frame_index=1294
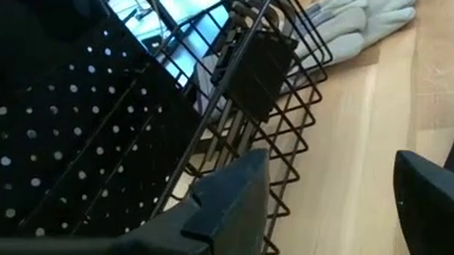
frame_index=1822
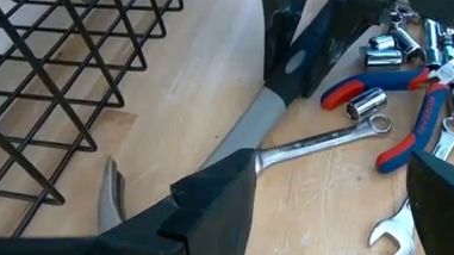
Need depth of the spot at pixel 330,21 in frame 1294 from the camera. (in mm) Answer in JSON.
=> {"value_mm": 467}
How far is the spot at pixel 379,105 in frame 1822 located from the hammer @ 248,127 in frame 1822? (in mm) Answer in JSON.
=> {"value_mm": 90}
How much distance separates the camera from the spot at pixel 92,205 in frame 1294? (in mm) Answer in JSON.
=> {"value_mm": 343}
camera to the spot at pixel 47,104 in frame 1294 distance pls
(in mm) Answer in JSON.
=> {"value_mm": 328}
